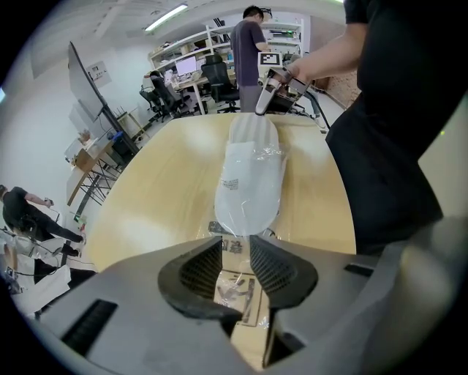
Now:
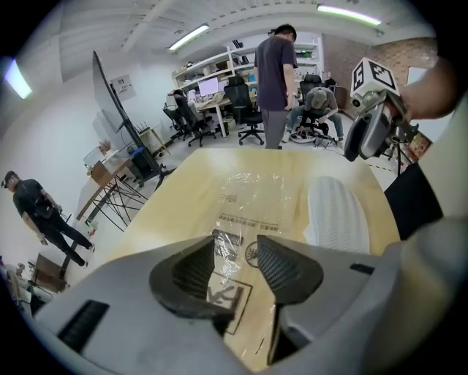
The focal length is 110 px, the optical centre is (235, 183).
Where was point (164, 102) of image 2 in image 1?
[141, 85]
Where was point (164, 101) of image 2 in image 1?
[140, 83]
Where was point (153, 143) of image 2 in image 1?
[131, 127]
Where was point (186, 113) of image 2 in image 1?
[163, 93]
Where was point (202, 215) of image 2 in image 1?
[170, 158]
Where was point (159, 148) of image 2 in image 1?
[138, 132]
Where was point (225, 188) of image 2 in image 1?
[188, 140]
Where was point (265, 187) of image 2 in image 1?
[217, 136]
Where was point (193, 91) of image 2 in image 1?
[170, 71]
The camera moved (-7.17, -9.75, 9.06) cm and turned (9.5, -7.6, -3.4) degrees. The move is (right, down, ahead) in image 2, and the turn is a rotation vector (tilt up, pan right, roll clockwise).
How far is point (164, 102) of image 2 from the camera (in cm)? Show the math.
In image 1: (141, 85)
Lens distortion: too large to triangulate
Depth by eye ~ 244.9 cm
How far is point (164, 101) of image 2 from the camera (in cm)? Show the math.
In image 1: (140, 83)
Lens distortion: too large to triangulate
Depth by eye ~ 243.5 cm
